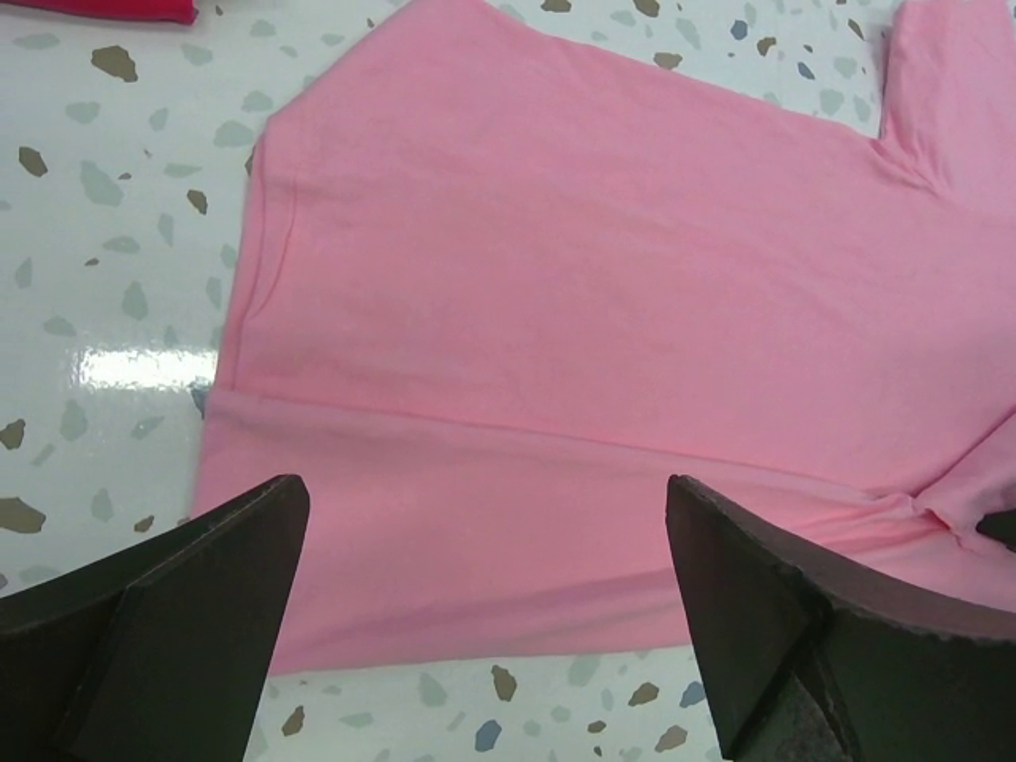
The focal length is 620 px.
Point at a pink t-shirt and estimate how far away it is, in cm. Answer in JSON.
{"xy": [551, 277], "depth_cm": 34.1}
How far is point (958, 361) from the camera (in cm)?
44.0
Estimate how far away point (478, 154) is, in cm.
33.3
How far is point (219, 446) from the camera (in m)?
0.278
